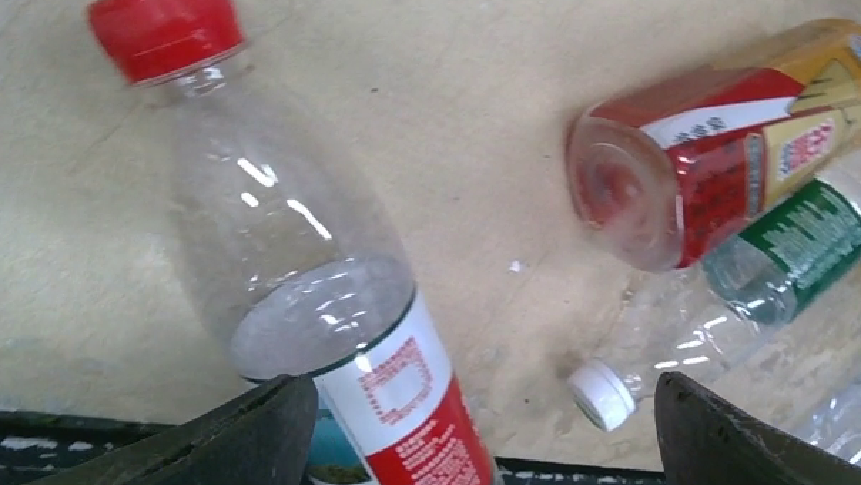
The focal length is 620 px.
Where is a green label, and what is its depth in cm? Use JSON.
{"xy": [808, 234], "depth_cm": 29.8}
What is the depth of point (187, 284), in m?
0.204
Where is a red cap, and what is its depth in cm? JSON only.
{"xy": [166, 27], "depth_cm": 13.8}
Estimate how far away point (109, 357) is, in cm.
20.0
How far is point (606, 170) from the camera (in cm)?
24.7
